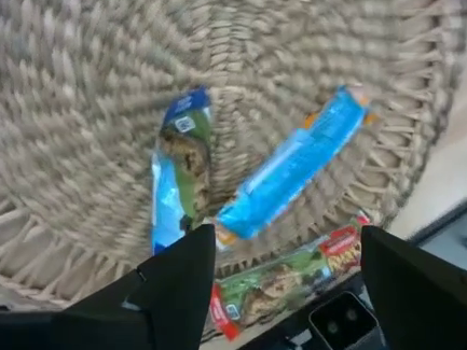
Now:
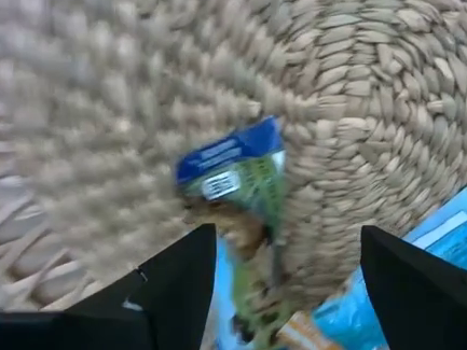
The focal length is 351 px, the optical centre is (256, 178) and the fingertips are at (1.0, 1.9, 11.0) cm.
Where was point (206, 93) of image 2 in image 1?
[133, 67]
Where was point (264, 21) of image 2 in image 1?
[175, 20]
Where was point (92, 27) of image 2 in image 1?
[40, 13]
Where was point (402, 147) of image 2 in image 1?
[261, 104]
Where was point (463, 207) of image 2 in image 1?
[297, 139]
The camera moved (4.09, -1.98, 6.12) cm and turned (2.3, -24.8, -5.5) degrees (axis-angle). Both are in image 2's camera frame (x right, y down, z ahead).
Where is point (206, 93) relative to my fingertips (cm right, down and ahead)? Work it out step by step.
Same point in image 1: (133, 67)
Lens distortion: small
Without the rotation = (133, 67) rotated by (-2.3, 24.8, 5.5) degrees = (300, 84)
Parallax in x = 300 - 206 = 94 px
Pixels from centre = 300 - 256 = 44 px
Depth = (focal length * move right - pixels from centre * move ahead) / parallax = (351 * 4.09 - 44 * 6.12) / 94 = (1435.59 - 269.28) / 94 = 1166.31 / 94 = 12.4 cm
Right of the camera = (x - centre x) * depth / focal length = (206 - 256) * 12.4 / 351 = -1.8 cm
Down from the camera = (y - centre y) * depth / focal length = (93 - 178) * 12.4 / 351 = -3.0 cm
From the fingertips = (right, down, depth) - fingertips = (-1.8, -3.0, 12.4) - (1.0, 1.9, 11.0) = (-2.8, -4.9, 1.4) cm
Is that point where the fingertips would close? no
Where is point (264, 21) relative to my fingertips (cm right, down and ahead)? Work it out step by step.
Same point in image 1: (175, 20)
Lens distortion: small
Without the rotation = (175, 20) rotated by (-2.3, 24.8, 5.5) degrees = (344, 37)
Parallax in x = 344 - 264 = 80 px
Pixels from centre = 344 - 256 = 88 px
Depth = (focal length * move right - pixels from centre * move ahead) / parallax = (351 * 4.09 - 88 * 6.12) / 80 = (1435.59 - 538.56) / 80 = 897.03 / 80 = 11.2 cm
Right of the camera = (x - centre x) * depth / focal length = (264 - 256) * 11.2 / 351 = 0.3 cm
Down from the camera = (y - centre y) * depth / focal length = (21 - 178) * 11.2 / 351 = -5.0 cm
From the fingertips = (right, down, depth) - fingertips = (0.3, -5.0, 11.2) - (1.0, 1.9, 11.0) = (-0.7, -6.9, 0.2) cm
Is that point where the fingertips would close? no
